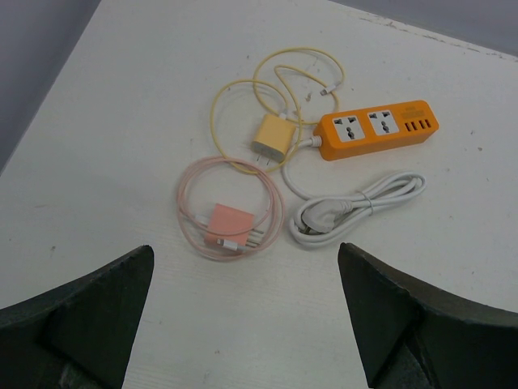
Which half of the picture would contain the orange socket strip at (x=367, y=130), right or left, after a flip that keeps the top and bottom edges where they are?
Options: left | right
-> left
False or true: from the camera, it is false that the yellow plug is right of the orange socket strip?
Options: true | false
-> true
